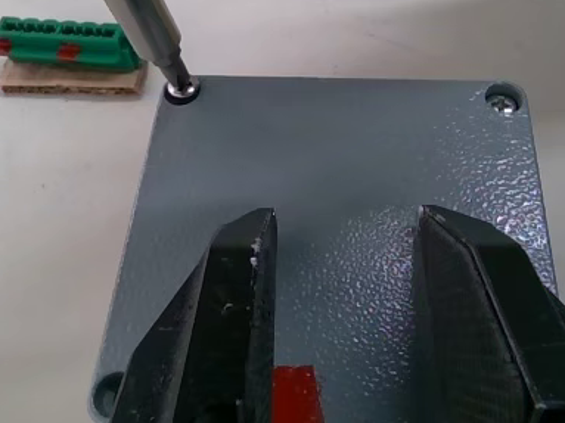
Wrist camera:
<question>What's the camera-distance offset of pixel 455,140 beyond pixel 235,254? No need to be exact.</question>
<answer>The additional distance from the camera to pixel 455,140, beyond pixel 235,254, is 4 cm.</answer>
<question>What's the camera-distance offset of pixel 199,146 beyond pixel 444,373? No need to be exact.</question>
<answer>The additional distance from the camera to pixel 199,146, beyond pixel 444,373, is 3 cm.</answer>
<question>what depth is the lid @ 337,226 at
No need to be exact.</question>
<answer>The range from the camera to the lid @ 337,226 is 11 cm.</answer>
<question>How far off is the lid @ 337,226 from pixel 455,140? No need to be exact.</question>
<answer>The Euclidean distance from pixel 455,140 to the lid @ 337,226 measures 3 cm.</answer>
